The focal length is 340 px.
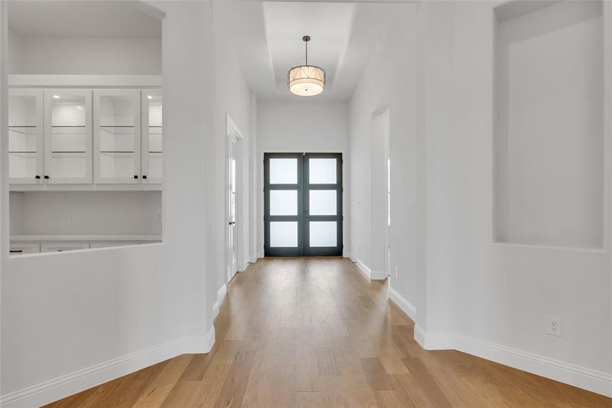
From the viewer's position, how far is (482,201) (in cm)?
265

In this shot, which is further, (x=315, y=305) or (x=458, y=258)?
(x=315, y=305)

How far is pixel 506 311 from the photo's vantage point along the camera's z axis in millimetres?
2516

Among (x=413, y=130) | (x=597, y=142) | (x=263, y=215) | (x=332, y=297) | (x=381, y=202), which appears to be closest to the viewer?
(x=597, y=142)

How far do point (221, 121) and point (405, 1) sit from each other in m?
2.39

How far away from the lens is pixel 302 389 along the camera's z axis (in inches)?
84.2

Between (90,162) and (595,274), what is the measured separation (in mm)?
4362

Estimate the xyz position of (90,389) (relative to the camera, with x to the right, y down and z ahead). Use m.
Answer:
(-1.36, 1.17, 2.16)

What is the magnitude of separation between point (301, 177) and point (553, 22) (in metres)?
5.44

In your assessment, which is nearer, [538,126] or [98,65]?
[538,126]

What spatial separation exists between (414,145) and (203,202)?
2157 millimetres

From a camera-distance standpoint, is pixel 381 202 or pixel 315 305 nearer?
pixel 315 305

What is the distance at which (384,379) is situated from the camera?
89.0 inches

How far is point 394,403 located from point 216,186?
2.57 metres

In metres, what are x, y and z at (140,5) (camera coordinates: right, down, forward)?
(-1.20, -1.45, 2.50)

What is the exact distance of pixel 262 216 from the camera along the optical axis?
7.41 meters

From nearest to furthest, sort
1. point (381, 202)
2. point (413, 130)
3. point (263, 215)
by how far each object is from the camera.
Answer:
point (413, 130) < point (381, 202) < point (263, 215)

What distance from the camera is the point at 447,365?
2463 mm

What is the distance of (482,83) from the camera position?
266 centimetres

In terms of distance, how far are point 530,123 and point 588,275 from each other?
3.73 ft

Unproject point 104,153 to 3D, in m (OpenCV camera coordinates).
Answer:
(-2.12, -0.53, 3.60)

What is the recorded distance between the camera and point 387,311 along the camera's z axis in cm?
373

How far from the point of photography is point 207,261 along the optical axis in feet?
8.90
